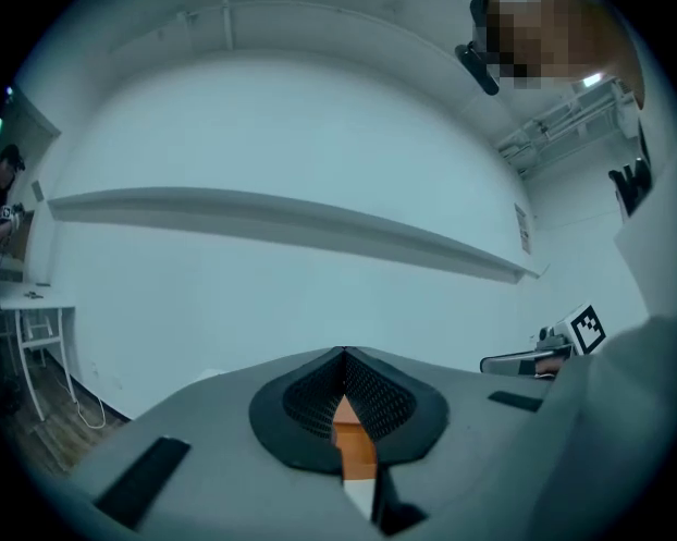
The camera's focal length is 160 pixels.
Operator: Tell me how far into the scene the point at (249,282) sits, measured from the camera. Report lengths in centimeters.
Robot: Approx. 70.4 cm.
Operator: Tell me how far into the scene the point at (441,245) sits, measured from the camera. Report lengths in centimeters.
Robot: Approx. 97.8 cm.
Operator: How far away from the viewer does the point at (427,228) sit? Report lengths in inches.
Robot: Approx. 31.1 in.
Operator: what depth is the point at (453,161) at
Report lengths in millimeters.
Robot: Approx. 954 mm.
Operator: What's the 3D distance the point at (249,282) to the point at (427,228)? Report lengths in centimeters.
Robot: Approx. 92.5 cm.
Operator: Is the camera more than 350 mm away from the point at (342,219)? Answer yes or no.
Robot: Yes.
